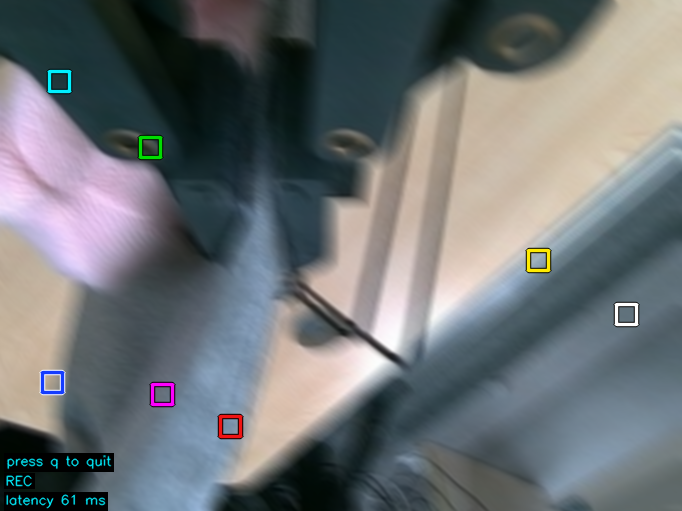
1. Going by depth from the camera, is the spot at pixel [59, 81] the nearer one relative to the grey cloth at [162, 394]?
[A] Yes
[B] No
[A]
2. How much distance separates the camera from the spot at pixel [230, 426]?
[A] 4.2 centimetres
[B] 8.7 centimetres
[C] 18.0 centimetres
[B]
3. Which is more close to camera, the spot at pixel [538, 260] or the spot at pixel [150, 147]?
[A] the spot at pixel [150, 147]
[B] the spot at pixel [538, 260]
[A]
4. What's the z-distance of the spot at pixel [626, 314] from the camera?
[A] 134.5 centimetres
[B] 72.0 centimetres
[A]
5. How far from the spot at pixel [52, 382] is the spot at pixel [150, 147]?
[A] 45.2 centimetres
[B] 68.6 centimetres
[A]
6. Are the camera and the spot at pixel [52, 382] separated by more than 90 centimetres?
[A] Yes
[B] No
[B]
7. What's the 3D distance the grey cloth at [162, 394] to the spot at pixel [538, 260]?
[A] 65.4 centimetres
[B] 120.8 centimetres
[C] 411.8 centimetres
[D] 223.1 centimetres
[B]
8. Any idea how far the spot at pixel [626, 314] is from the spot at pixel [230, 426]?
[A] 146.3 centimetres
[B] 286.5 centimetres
[A]
